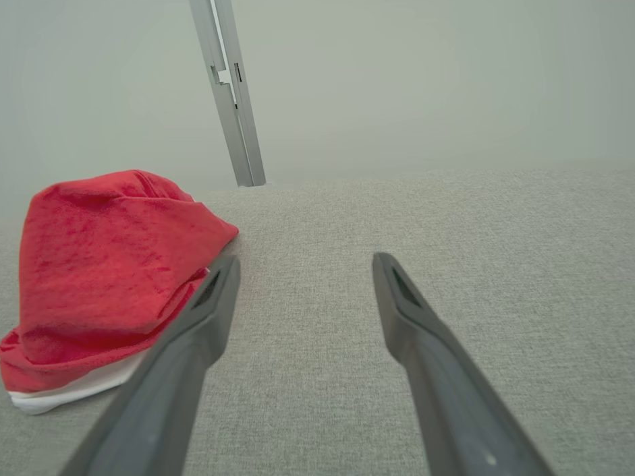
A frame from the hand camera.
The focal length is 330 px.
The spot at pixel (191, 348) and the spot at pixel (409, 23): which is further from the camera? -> Farther: the spot at pixel (409, 23)
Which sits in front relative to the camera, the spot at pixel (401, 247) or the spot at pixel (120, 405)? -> Looks like the spot at pixel (120, 405).
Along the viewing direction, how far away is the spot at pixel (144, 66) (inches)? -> Close to 26.1 inches.
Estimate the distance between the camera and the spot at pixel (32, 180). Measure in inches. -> The camera is 32.2 inches from the spot at pixel (32, 180).
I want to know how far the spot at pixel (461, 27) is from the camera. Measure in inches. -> 24.0 inches or so.
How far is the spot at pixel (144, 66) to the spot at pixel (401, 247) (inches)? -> Somewhere around 26.7 inches.
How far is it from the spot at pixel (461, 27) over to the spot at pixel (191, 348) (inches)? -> About 28.8 inches.
